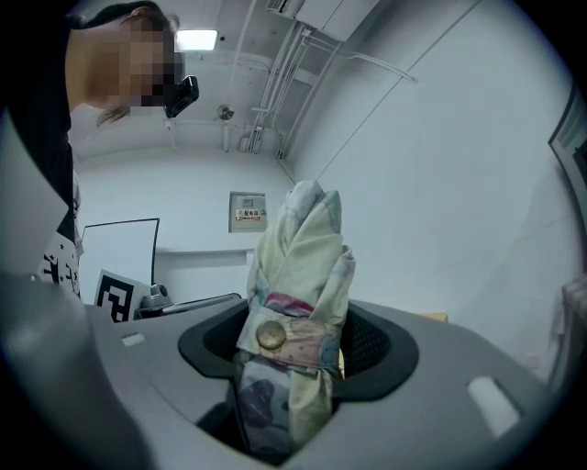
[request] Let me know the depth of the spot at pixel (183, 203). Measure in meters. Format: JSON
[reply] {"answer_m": 1.35}
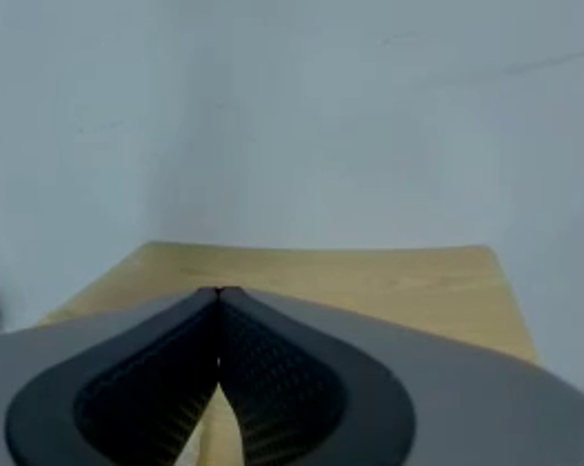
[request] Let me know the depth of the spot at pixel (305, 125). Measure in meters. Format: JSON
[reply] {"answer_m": 0.46}
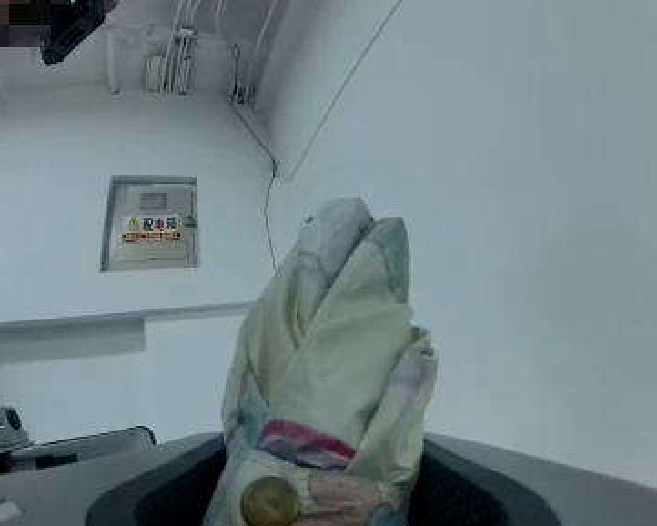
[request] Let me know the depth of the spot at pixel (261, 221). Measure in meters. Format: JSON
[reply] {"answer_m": 1.50}
